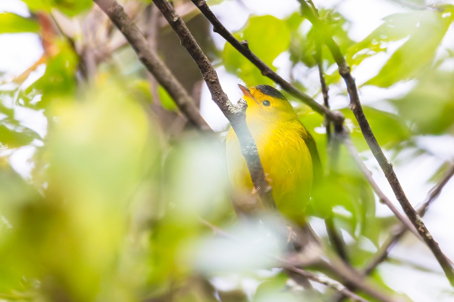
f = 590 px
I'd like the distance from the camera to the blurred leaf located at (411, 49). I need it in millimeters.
304 millimeters.
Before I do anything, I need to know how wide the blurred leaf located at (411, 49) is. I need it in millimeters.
33 millimeters.
